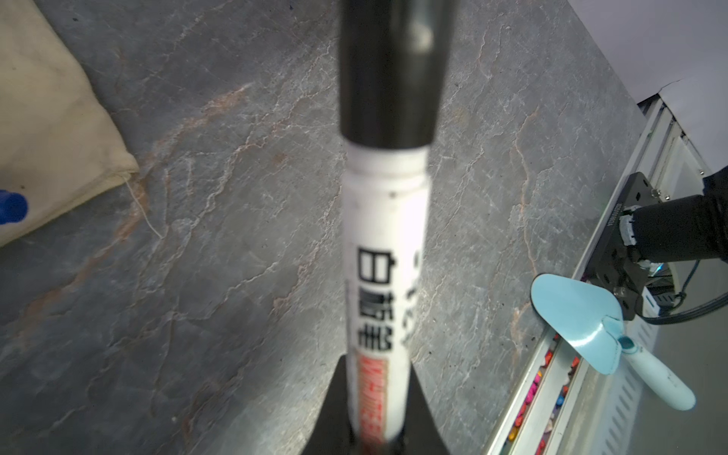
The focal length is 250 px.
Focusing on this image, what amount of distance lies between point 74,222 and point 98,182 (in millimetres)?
24

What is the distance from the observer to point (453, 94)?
10.08 inches

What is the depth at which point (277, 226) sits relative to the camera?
0.551ft

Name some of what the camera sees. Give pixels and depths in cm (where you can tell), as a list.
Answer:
- black pen cap (392, 71)
- light blue trowel (579, 311): 23.2 cm
- white pen (384, 256): 4.1 cm

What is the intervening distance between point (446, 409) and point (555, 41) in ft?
1.47

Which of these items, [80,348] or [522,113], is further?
[522,113]

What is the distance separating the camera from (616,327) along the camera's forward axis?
0.23 m

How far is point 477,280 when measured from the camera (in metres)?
0.22

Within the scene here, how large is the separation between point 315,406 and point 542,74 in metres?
0.41

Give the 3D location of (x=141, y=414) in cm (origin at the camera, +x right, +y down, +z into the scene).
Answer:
(-11.2, 8.8, 12.6)

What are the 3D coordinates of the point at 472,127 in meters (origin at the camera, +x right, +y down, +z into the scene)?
(0.103, -0.089, 0.255)

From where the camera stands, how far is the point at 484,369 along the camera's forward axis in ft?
0.66

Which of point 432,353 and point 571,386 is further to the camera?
point 571,386

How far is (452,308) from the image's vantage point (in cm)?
20.3

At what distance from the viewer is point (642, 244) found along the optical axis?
28.2cm

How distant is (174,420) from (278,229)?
0.345ft

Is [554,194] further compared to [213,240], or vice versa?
[554,194]

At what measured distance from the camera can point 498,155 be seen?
0.855 ft
